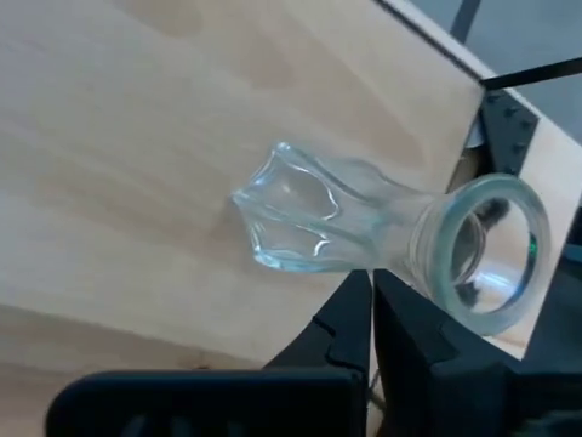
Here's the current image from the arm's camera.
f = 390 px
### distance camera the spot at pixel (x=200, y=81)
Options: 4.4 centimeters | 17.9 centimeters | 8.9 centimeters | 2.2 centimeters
17.9 centimeters

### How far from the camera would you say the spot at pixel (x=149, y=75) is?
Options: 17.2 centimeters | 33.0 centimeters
17.2 centimeters

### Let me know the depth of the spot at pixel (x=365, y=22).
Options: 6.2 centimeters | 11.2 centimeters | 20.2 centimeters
20.2 centimeters

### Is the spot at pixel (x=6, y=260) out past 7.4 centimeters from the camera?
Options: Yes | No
Yes

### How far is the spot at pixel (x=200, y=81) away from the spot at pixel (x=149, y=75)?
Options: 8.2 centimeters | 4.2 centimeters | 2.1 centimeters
2.1 centimeters

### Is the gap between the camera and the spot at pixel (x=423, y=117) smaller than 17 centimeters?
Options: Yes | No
No

